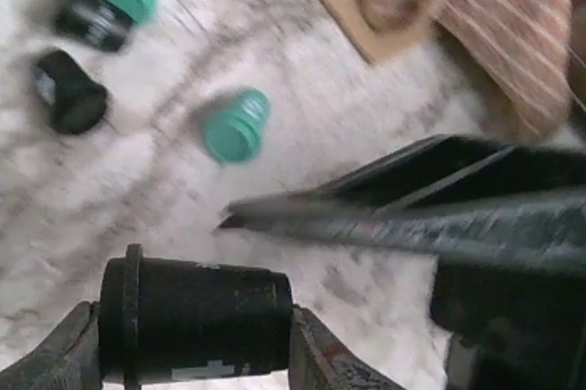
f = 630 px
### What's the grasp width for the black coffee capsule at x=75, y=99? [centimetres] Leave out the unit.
3

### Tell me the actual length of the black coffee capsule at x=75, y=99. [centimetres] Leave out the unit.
5

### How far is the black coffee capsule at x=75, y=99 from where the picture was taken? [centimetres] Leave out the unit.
33

